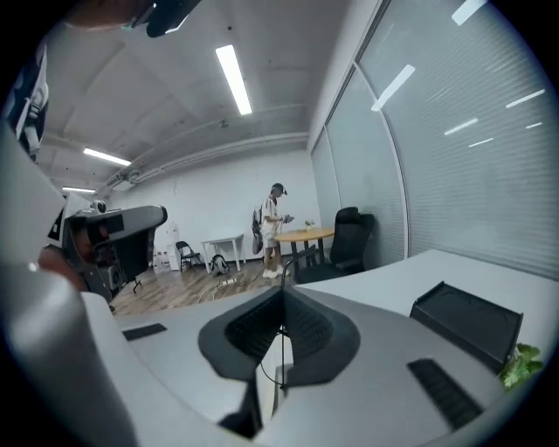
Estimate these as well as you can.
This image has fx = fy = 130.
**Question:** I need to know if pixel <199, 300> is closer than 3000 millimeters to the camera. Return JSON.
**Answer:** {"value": true}

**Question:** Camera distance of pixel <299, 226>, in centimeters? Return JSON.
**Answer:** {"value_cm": 307}

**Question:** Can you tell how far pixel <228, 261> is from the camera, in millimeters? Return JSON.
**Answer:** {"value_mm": 3097}

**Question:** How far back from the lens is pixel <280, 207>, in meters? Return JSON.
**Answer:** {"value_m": 3.08}

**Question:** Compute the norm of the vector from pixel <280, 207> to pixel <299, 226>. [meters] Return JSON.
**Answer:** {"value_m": 0.62}

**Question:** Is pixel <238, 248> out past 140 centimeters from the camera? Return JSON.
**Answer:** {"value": true}

